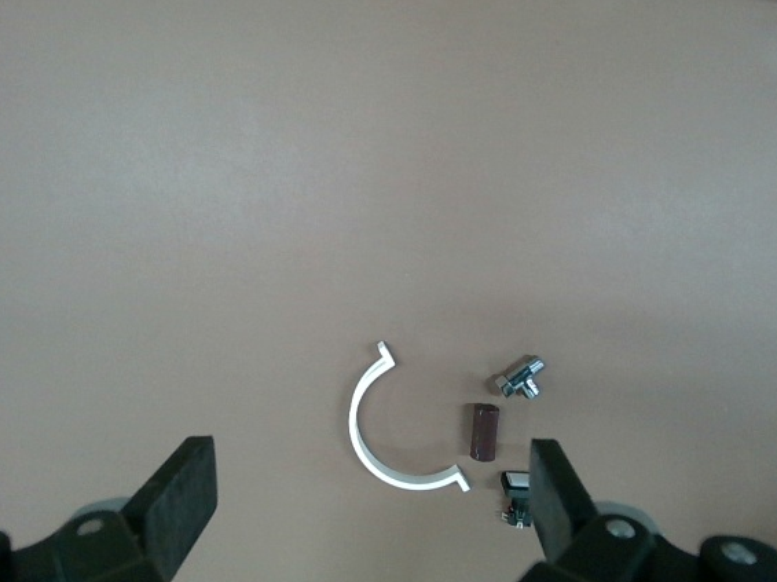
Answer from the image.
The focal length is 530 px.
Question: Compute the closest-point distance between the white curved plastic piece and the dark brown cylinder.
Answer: 0.9 inches

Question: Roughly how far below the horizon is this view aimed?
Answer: 84 degrees

